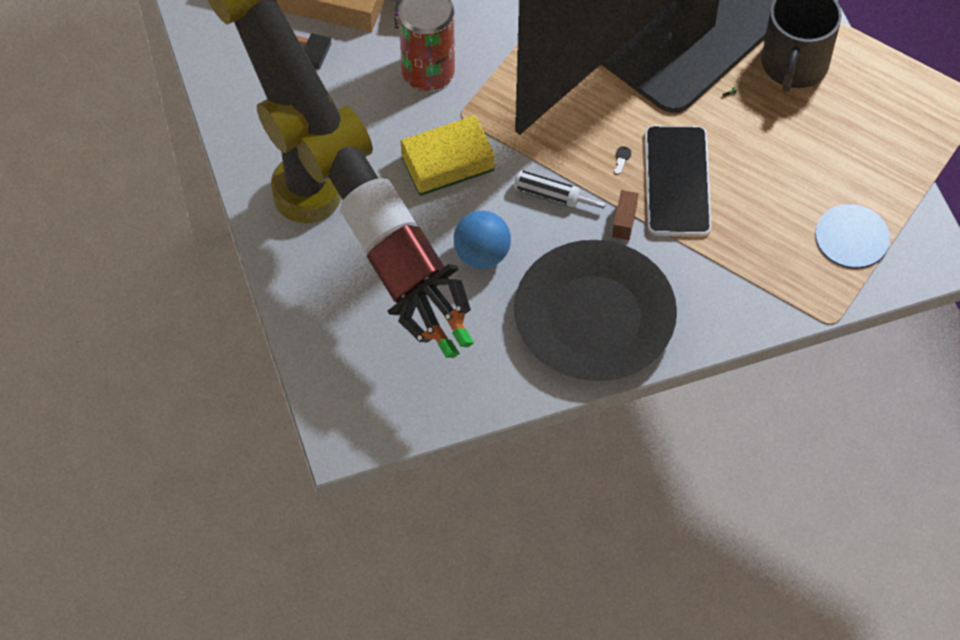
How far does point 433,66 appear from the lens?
241.0 centimetres

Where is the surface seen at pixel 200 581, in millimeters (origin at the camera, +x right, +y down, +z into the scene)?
(-415, 388, 2984)

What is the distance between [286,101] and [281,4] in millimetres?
341

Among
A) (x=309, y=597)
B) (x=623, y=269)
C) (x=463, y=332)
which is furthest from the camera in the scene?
(x=309, y=597)

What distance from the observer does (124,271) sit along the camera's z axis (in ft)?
10.66

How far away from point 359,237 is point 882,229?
24.44 inches

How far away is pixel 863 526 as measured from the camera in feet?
9.94

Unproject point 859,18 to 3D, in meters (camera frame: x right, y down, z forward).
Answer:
(0.617, -0.490, 3.270)

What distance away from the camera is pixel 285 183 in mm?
2349

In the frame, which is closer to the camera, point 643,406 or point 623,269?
point 623,269

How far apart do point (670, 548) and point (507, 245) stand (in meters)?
0.87

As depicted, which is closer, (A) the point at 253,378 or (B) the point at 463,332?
(B) the point at 463,332

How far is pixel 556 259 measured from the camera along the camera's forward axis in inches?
91.37

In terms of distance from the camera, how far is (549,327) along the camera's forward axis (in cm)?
228.9

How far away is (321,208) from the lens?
7.678 feet

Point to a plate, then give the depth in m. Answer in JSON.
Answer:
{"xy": [595, 310], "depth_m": 2.301}

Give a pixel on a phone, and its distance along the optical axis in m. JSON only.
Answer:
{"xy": [677, 181], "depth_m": 2.381}

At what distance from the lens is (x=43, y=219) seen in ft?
10.82

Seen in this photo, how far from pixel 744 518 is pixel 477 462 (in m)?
0.41
